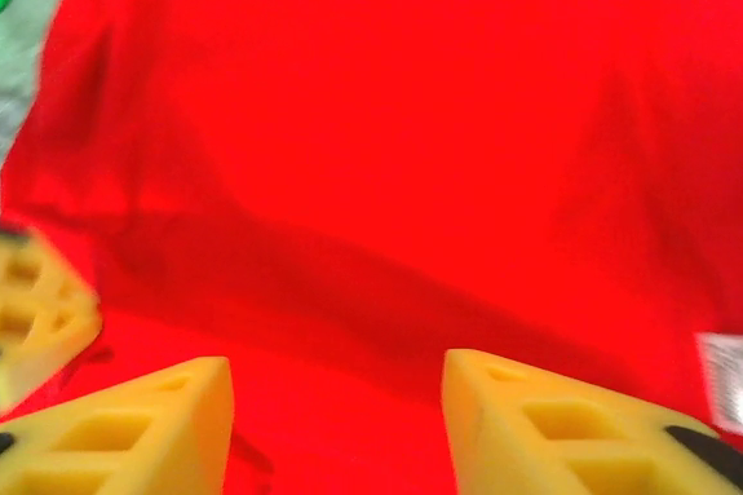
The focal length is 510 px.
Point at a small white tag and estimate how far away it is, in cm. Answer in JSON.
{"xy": [721, 352], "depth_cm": 17.3}
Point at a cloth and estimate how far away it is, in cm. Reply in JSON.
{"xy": [359, 126], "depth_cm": 25.8}
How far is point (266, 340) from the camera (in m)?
0.251
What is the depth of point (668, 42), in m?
0.206
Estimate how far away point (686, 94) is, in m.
0.198
